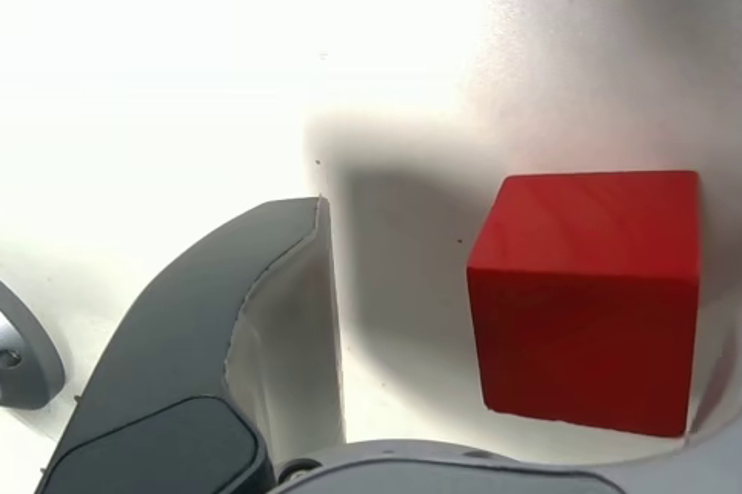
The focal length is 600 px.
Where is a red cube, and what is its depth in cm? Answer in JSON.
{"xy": [585, 259], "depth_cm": 11.2}
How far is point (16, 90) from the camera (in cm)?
20.3
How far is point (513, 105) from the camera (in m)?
0.135
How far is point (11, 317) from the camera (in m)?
0.284
